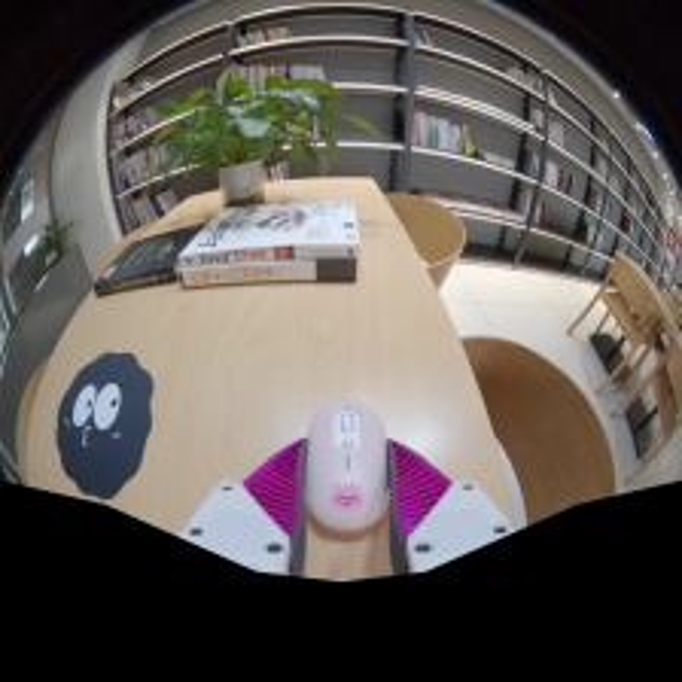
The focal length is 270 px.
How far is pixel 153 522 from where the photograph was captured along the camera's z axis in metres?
0.138

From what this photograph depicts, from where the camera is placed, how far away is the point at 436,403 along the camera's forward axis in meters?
0.232

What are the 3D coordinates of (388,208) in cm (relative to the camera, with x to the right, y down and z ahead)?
(11.2, -31.8, 58.1)

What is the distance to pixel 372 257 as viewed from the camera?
0.407 metres

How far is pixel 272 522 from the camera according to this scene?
75 millimetres

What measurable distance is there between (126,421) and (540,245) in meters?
3.085

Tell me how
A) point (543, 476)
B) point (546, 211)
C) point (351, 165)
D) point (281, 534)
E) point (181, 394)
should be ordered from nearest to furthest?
1. point (281, 534)
2. point (181, 394)
3. point (543, 476)
4. point (351, 165)
5. point (546, 211)

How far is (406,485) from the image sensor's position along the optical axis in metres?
0.103

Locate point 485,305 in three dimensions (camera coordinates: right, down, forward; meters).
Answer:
(0.931, -0.222, 1.537)

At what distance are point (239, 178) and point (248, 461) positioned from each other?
1.721 feet

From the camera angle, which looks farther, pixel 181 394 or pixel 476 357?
pixel 476 357

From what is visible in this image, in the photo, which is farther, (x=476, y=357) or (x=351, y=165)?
(x=351, y=165)

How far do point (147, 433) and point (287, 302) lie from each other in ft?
0.745

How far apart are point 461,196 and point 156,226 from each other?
6.674ft

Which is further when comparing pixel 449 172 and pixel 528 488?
pixel 449 172

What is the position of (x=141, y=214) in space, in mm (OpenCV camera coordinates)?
(-1648, -1034, 1515)

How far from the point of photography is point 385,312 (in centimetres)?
31.8

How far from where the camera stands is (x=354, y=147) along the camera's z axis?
1.517m

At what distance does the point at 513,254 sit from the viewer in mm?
2019

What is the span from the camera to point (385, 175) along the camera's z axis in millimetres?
1675

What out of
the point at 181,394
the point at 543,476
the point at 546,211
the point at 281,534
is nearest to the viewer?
the point at 281,534

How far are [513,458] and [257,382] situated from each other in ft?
1.293

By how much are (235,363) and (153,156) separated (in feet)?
6.730
